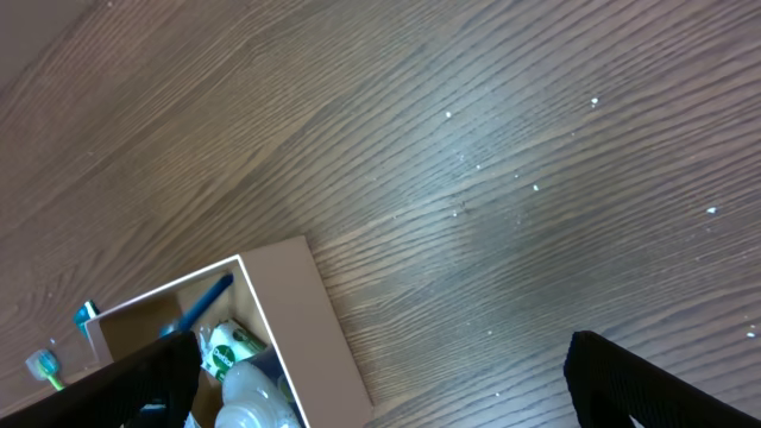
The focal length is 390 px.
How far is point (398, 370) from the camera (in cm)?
37.3
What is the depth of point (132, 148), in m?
0.446
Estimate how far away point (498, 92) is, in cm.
32.5
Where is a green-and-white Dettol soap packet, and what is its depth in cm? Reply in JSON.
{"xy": [233, 345], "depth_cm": 39.1}
